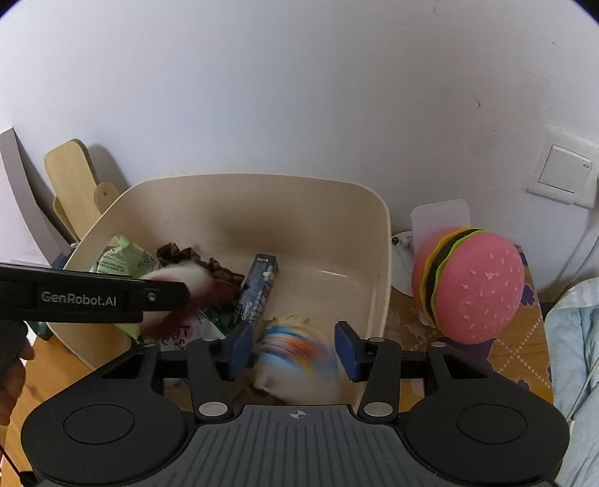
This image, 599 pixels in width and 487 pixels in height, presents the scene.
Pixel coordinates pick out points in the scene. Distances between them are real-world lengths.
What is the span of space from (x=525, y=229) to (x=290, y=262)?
31.4cm

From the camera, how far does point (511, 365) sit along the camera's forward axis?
0.702ft

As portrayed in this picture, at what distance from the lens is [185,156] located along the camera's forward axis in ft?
0.991

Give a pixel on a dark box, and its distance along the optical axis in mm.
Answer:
(258, 292), 282 mm

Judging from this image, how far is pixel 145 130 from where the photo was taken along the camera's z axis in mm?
274

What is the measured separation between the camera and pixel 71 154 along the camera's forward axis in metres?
0.262

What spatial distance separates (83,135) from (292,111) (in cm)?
31.0

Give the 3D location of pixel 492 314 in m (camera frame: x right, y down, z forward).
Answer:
(0.140, 0.038, 0.168)

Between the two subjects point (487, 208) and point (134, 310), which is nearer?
point (134, 310)

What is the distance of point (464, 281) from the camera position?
0.559 ft

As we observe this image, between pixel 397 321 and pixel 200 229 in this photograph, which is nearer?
pixel 397 321

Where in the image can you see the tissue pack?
[296, 356]

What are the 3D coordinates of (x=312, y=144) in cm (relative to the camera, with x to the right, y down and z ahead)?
(1.1, -12.0, 26.7)

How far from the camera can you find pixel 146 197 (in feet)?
0.961

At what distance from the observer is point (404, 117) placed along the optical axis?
8.81 inches

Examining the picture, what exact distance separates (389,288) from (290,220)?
0.492 ft

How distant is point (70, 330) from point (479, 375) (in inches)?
12.13

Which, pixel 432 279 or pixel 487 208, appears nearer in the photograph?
pixel 432 279

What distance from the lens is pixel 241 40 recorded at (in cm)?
18.7
